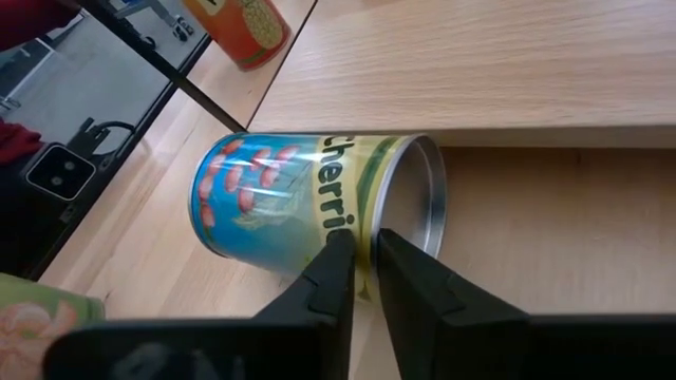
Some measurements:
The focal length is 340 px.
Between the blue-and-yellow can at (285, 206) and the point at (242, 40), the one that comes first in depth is the blue-and-yellow can at (285, 206).
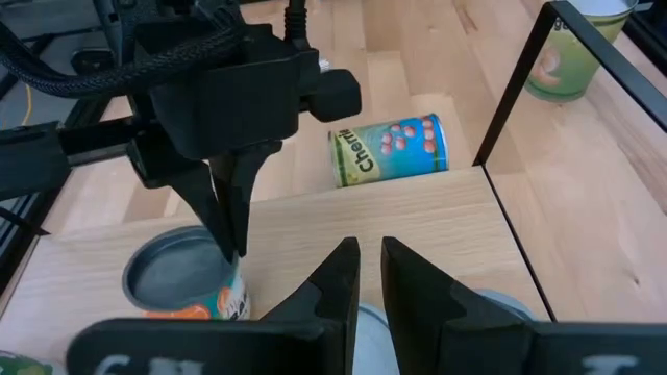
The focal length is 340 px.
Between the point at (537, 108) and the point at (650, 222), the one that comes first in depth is the point at (650, 222).
